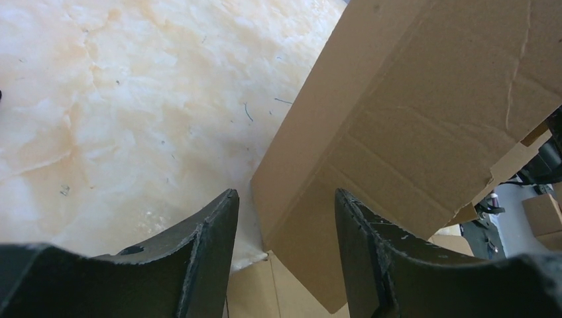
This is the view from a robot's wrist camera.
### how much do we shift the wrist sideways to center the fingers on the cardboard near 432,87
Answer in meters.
0.062m right.

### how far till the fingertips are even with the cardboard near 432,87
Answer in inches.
About 0.8in.

